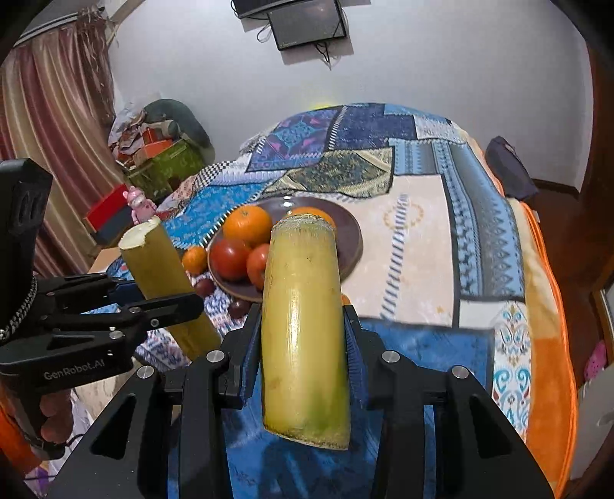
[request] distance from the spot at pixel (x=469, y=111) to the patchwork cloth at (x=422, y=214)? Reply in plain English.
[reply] Best guess: 1375 mm.
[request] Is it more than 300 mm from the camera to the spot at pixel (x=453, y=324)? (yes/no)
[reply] No
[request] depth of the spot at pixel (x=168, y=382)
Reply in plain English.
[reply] I'd say 64 mm.
